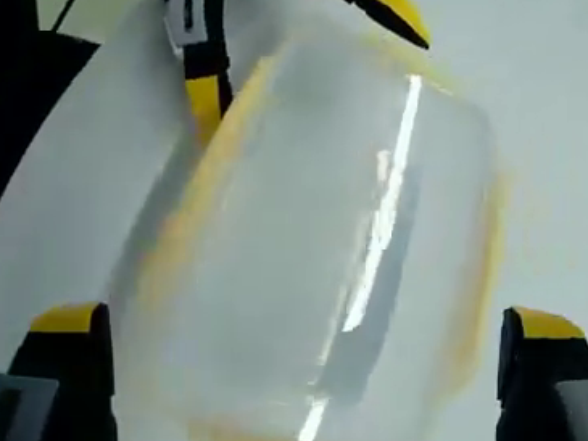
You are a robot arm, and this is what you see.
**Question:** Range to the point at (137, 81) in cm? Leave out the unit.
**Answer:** 20.9

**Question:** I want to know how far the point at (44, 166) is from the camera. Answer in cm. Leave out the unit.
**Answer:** 18.0

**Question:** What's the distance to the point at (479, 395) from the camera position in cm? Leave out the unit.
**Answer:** 21.6

